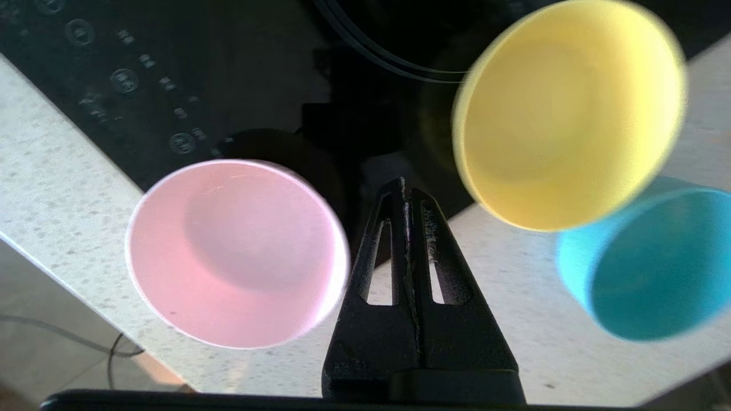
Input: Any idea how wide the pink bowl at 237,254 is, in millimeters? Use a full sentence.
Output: The true width of the pink bowl at 237,254 is 130 millimeters.
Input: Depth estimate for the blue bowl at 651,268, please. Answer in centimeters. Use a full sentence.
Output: The blue bowl at 651,268 has a depth from the camera of 27.9 centimeters.
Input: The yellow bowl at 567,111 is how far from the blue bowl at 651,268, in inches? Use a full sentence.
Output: distance from the blue bowl at 651,268 to the yellow bowl at 567,111 is roughly 6.0 inches
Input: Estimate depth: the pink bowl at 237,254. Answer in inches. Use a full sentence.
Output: Along the camera's viewing axis, the pink bowl at 237,254 is 10.3 inches out.
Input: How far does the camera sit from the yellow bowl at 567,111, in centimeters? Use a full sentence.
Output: Seen from the camera, the yellow bowl at 567,111 lies at a depth of 22.6 centimeters.
